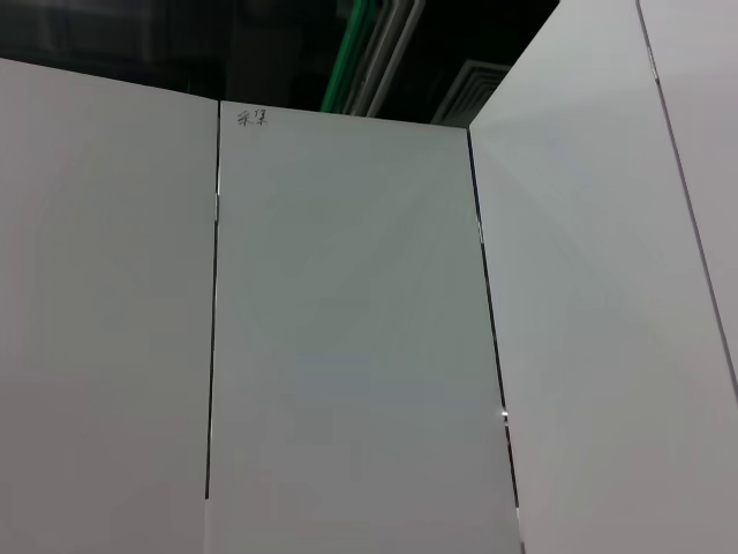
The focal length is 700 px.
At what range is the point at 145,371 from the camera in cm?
79.4

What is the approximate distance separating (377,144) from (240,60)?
75.48 inches

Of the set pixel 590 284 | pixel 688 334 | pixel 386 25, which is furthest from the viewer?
pixel 386 25

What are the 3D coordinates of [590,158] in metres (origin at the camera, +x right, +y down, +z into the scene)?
(0.232, -0.130, 0.760)

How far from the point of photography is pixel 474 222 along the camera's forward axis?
992mm

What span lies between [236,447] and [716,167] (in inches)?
22.32

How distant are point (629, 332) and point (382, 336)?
0.32m

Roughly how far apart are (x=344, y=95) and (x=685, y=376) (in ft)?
7.68

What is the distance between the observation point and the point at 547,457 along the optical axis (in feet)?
2.67

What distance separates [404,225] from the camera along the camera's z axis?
95.6cm

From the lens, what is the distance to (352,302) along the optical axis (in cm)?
89.6

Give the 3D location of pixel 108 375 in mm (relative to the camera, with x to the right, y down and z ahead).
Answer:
(-298, 108, 782)

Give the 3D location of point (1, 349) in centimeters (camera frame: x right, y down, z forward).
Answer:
(-40.3, 7.6, 75.9)

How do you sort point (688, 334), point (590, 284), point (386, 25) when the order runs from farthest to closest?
point (386, 25) > point (590, 284) > point (688, 334)

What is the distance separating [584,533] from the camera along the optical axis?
2.444 ft

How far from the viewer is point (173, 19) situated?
2.48m

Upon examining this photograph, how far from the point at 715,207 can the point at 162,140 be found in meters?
0.64

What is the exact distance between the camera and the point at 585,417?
750 millimetres

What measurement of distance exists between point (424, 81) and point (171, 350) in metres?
2.13

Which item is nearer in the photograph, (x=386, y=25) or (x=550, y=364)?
(x=550, y=364)

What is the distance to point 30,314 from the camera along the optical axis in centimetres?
77.8

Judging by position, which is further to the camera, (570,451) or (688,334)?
(570,451)
